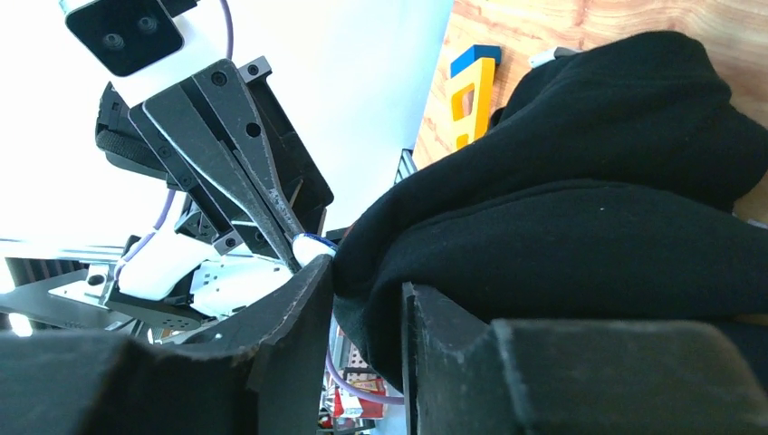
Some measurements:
[request] Robot, how far are your fingertips from the black garment at <566, 221>? I need it in cm.
[reply] The fingertips are 7.2 cm from the black garment at <566, 221>.
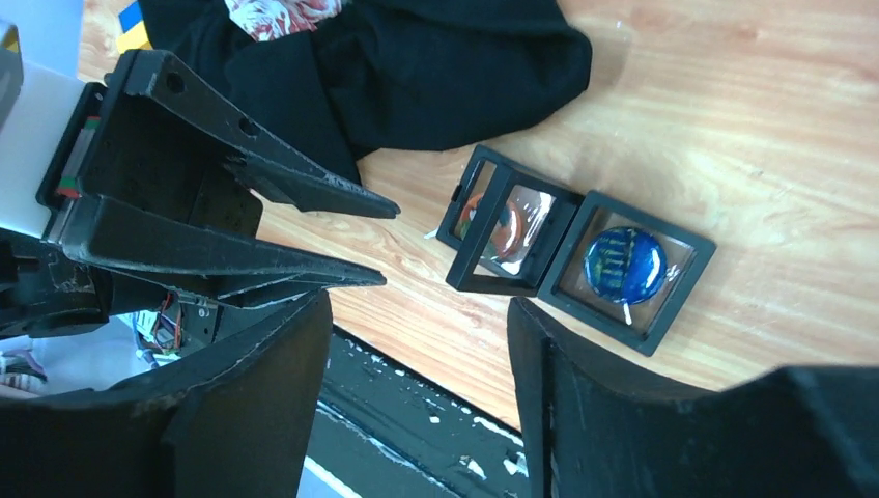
[request] Robot, how far are your fingertips from the garment at <425, 75>? I need it in cm.
[reply] The fingertips are 17.5 cm from the garment at <425, 75>.
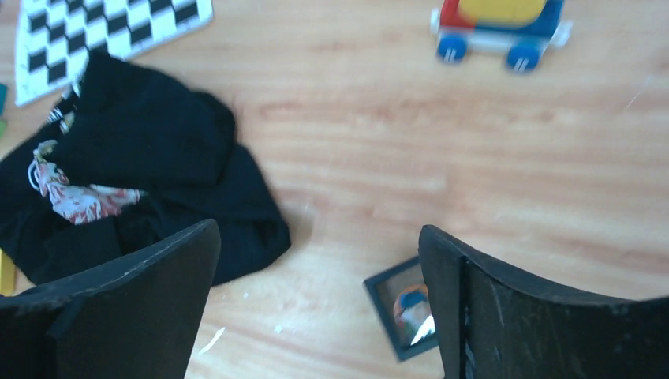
[request] Robot, how far are your fingertips from the garment at <149, 141>? I need it in cm.
[reply] The fingertips are 27.7 cm from the garment at <149, 141>.
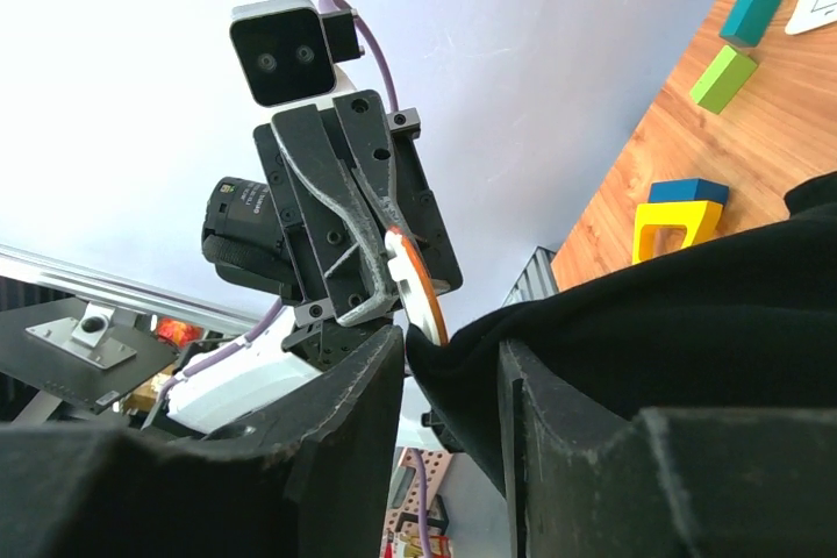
[request] Robot, how far are your fingertips from the garment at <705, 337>? I need it in cm.
[reply] The fingertips are 7.3 cm from the garment.
